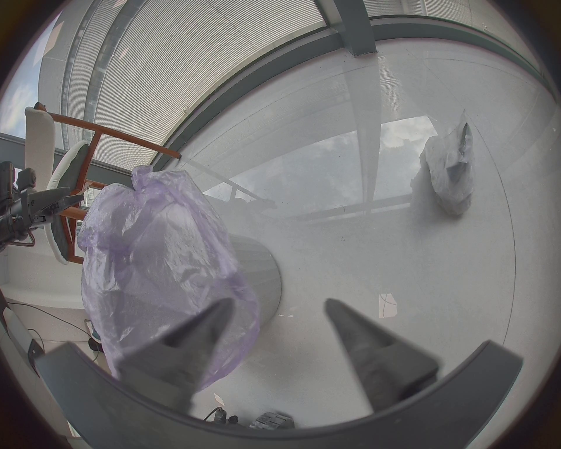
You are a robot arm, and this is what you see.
If I'm looking through this camera, how far away is the point at (358, 277), in centimetres? Return JSON.

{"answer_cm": 19.2}

From the camera, how far is the point at (359, 287), in centimetres? Return JSON.

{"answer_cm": 18.9}

what is distance of the point at (335, 114) to the camera
(Unit: centimetres) Return JSON.

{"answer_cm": 23.7}

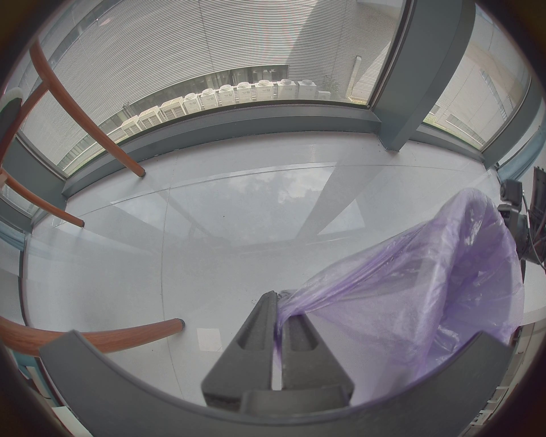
If I'm looking through this camera, how far away is the point at (246, 292), in centimetres? Return JSON.

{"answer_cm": 25.0}

From the camera, how far is the point at (305, 120), in centimetres? Return JSON.

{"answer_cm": 35.4}

what is distance of the point at (200, 156) to the camera
(Unit: centimetres) Return JSON.

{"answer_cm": 35.7}

